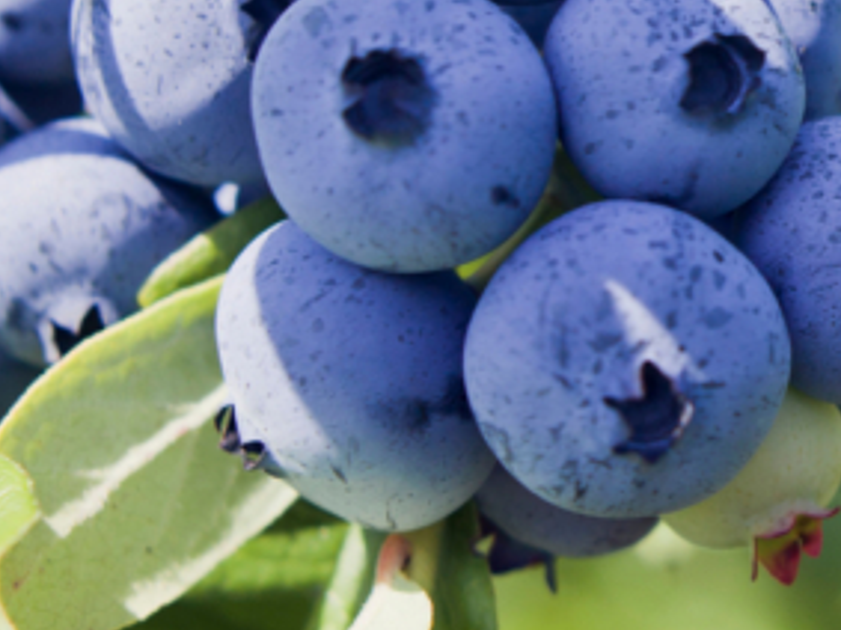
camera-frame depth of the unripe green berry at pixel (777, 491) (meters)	0.11
